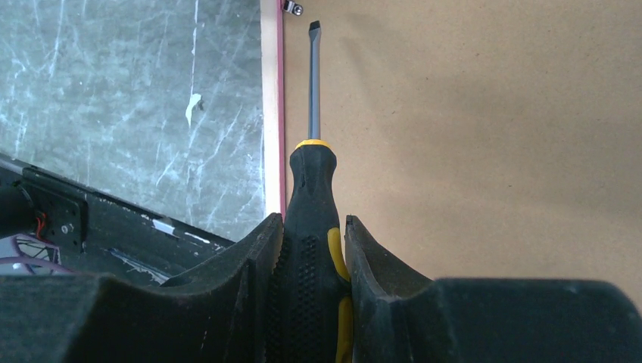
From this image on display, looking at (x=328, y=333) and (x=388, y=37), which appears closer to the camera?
(x=328, y=333)

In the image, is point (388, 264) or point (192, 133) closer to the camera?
point (388, 264)

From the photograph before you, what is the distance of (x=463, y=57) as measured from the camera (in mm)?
211

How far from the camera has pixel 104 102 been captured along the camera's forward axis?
346mm

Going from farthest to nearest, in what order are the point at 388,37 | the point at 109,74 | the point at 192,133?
the point at 109,74, the point at 192,133, the point at 388,37

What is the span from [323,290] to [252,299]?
0.026 m

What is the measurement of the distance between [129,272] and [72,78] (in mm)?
226

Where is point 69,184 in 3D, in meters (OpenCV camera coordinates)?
(-0.312, 0.006, 0.394)

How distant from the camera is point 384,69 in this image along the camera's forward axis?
22.9cm

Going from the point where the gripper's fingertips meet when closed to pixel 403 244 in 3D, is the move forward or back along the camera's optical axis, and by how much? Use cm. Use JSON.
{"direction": "forward", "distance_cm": 10.3}

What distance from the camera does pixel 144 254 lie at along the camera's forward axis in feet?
1.226

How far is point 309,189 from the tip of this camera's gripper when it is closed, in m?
0.023

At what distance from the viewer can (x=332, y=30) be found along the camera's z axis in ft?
0.775

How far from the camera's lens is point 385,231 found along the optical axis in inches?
10.02

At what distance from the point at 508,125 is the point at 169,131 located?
295 mm

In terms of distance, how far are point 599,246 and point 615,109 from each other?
87 mm

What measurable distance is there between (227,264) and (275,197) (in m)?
0.202

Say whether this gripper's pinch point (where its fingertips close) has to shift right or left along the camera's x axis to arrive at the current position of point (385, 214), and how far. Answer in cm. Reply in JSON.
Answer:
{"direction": "right", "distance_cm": 5.1}

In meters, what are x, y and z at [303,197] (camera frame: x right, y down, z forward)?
(-0.009, 0.007, 0.129)

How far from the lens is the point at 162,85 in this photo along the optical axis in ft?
1.031

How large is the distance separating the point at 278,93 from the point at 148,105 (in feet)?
0.514

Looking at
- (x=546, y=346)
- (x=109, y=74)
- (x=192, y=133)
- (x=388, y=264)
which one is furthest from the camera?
(x=109, y=74)

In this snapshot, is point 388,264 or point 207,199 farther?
point 207,199

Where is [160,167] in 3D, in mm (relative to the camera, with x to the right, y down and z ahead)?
(-172, -13, 338)

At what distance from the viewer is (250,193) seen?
30.5cm

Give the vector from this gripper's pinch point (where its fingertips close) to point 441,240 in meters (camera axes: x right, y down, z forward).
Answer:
(0.090, 0.026, 0.092)

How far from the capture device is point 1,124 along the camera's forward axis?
417 mm
